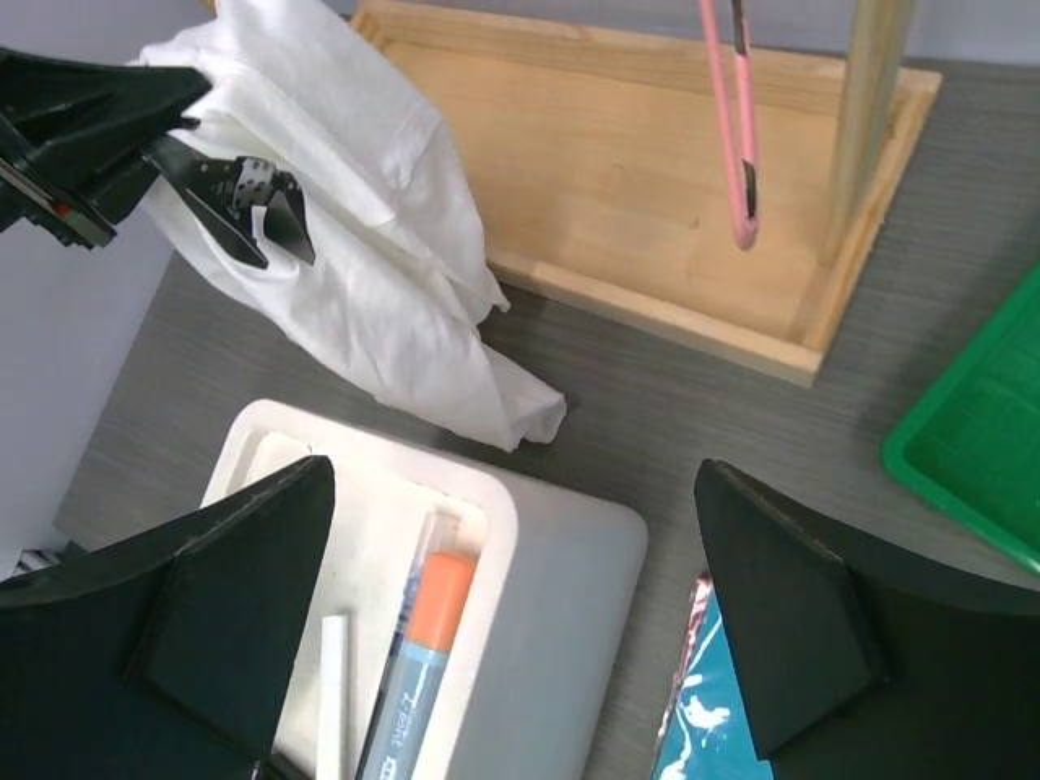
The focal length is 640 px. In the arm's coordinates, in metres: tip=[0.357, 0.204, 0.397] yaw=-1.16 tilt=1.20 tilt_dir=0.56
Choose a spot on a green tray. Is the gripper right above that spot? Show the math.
Green tray: pixel (962, 450)
Where the gripper would land: (696, 547)
Error right in the picture ≈ 0.186 m
Error up in the picture ≈ 0.061 m
Picture right, in the arm's axes = (cos(yaw), sin(yaw)) = (cos(-1.16), sin(-1.16)) = (0.399, -0.917)
Picture up, in the arm's axes = (-sin(yaw), cos(yaw)) = (0.917, 0.399)
Move = error right · picture right + error up · picture up = 0.186 · (0.399, -0.917) + 0.061 · (0.917, 0.399) = (0.130, -0.146) m
Target = tip + move = (0.357, 0.204) + (0.130, -0.146) = (0.487, 0.058) m
Distance to move = √(0.130² + (-0.146)²) = 0.195 m
Lined up (within 0.02 m)? 0.195 ≥ 0.02, so no
